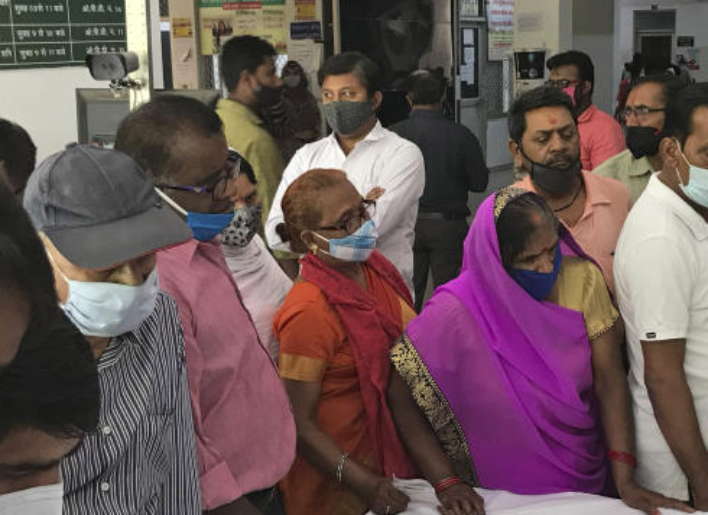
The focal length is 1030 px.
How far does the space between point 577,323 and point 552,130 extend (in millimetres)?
1101

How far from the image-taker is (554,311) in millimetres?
2454

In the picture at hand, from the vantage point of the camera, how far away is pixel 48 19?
13.7ft

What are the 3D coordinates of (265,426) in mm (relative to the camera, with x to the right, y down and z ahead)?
(-175, 337, 2080)

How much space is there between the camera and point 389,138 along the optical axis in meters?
4.35

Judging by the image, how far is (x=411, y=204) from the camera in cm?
427

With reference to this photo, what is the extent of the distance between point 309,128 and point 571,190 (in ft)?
7.44

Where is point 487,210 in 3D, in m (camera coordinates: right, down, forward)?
(0.33, -0.12, 2.54)

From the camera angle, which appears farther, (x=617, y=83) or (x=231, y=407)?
(x=617, y=83)

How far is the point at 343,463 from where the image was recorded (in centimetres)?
234

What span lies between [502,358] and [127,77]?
1.56 metres

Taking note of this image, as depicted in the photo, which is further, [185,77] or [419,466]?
[185,77]

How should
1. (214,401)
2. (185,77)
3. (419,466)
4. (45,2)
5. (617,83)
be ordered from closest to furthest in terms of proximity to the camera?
(214,401), (419,466), (45,2), (185,77), (617,83)

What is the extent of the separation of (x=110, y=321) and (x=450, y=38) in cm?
991

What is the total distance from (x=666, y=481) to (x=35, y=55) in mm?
2912

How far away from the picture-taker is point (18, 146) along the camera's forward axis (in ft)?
9.04

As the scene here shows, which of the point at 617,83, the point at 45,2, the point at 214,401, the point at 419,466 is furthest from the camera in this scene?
the point at 617,83

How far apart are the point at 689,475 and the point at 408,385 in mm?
702

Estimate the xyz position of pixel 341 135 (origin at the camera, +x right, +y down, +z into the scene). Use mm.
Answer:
(-45, -508, 4369)

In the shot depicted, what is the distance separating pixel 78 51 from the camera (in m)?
4.31

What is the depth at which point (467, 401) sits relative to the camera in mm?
2472

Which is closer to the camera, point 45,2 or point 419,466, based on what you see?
point 419,466

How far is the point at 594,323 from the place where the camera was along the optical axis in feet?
8.20
